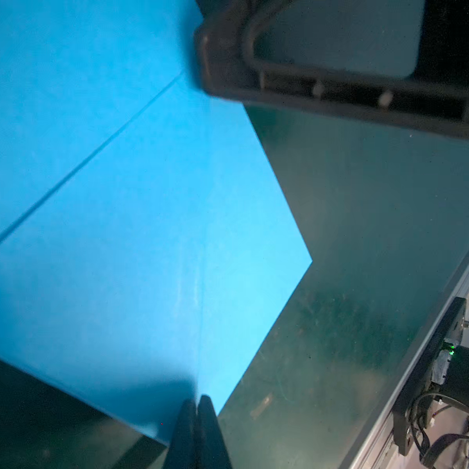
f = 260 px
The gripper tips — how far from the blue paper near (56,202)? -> 76 mm.
